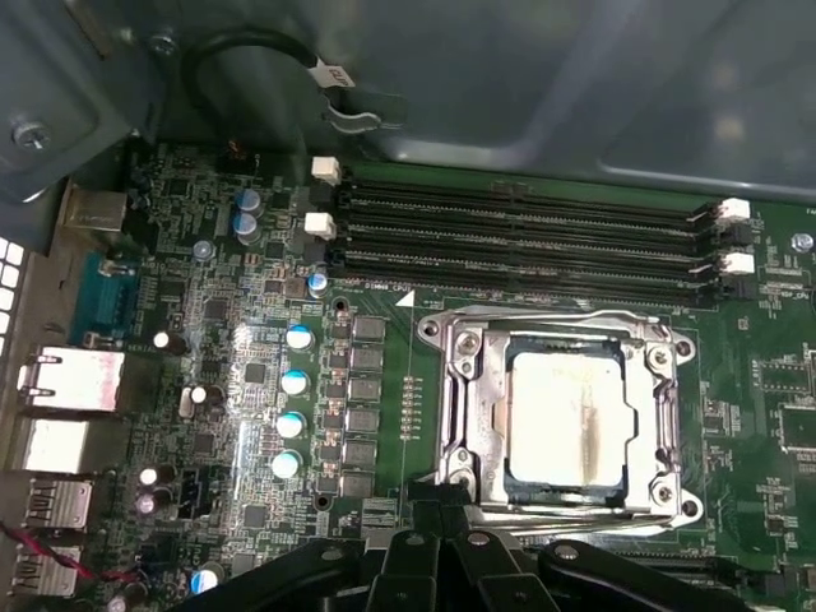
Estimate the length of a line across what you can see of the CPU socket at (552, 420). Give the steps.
Real span ≈ 8.4 cm
Edge pixels: (440, 420), (677, 420)
Apparent span = 677 − 440 = 237 px
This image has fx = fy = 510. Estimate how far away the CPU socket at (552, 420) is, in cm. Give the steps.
Depth = focal length × real span ÷ apparent span = 510 × 8.4 ÷ 237 = 18.1 cm
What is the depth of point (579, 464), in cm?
16.8
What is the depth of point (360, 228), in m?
0.18
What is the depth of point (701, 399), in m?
0.18
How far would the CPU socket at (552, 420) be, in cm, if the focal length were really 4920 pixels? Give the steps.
Depth = focal length × real span ÷ apparent span = 4920 × 8.4 ÷ 237 = 174.4 cm
